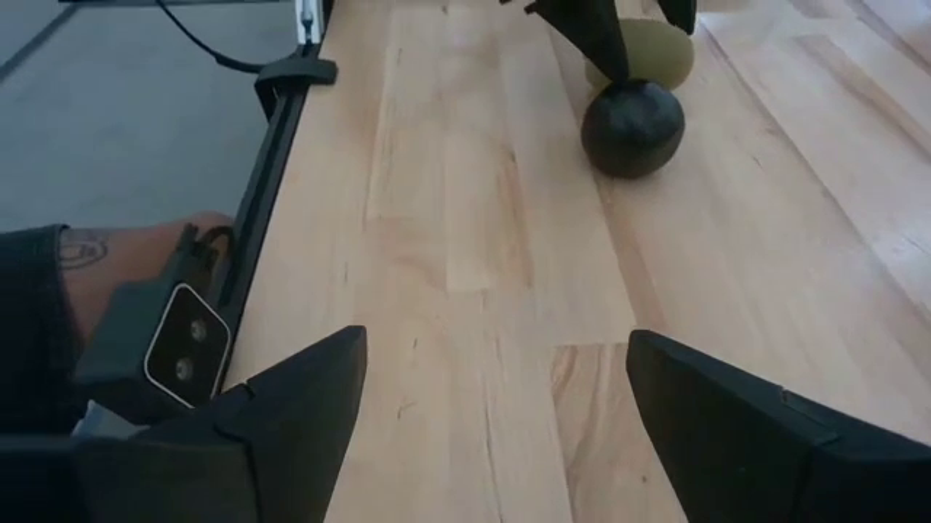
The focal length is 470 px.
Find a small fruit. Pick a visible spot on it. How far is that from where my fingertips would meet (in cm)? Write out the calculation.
Where the fingertips would meet: pixel (508, 345), depth: about 10.9 cm
Small fruit: pixel (634, 116), depth: about 26.1 cm
Forward = object depth - fingertip depth = 26.1 - 10.9 = 15.2 cm
Right of the fingertips: about 8.5 cm
Down from the fingertips: about -10.1 cm
Total distance = sqrt(forward^2 + right^2 + down^2) = sqrt(15.2^2 + 8.5^2 + (-10.1)^2) = 20.1 cm
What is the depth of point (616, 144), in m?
0.268
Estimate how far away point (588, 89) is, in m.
0.354
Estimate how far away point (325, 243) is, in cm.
26.7
